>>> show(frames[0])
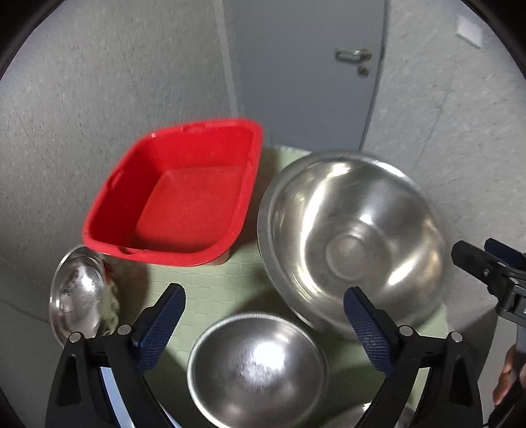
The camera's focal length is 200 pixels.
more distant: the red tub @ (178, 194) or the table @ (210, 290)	red tub
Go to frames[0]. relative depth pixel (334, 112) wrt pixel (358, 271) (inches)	23.9
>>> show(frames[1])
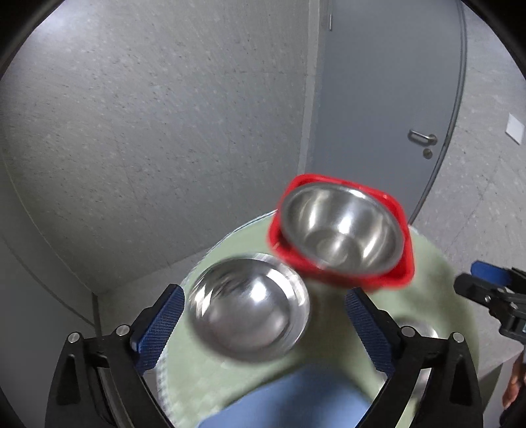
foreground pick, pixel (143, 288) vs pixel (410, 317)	pixel (410, 317)
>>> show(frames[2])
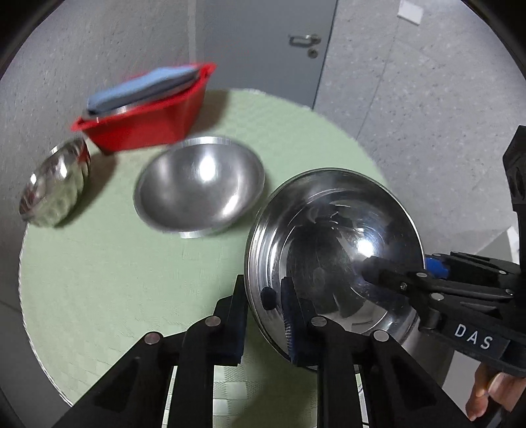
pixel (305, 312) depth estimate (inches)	3.3
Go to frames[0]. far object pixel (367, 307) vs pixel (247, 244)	pixel (247, 244)
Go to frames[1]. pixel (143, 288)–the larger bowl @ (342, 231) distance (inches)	54.0
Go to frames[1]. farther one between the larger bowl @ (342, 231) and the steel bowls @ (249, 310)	larger bowl
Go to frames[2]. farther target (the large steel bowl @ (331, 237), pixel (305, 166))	pixel (305, 166)
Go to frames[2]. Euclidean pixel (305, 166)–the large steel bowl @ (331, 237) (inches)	6.7
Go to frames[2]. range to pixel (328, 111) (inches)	32.4
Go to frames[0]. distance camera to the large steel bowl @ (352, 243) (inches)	11.2
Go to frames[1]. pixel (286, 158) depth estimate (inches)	52.5
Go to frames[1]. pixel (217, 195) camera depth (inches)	46.8
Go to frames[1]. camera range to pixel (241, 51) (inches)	26.7
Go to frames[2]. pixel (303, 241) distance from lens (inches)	6.1
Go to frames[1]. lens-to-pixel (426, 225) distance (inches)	32.2
